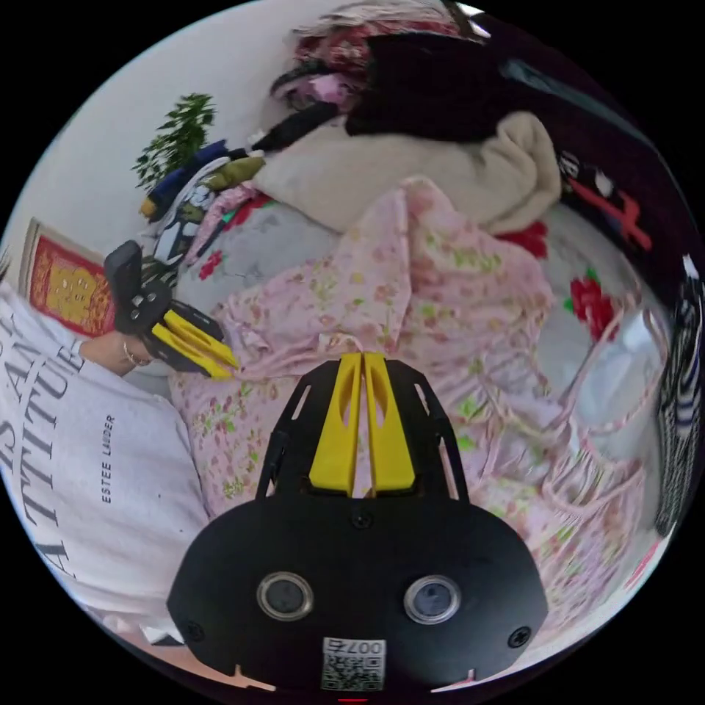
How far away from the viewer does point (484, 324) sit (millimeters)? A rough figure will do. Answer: around 179 mm
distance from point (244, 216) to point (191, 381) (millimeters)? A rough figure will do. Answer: around 433 mm
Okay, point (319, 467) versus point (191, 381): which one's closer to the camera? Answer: point (319, 467)
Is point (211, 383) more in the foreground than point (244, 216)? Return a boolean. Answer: true
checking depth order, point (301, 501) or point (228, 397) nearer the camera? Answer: point (301, 501)
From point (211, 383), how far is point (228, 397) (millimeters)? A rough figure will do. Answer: around 52 mm
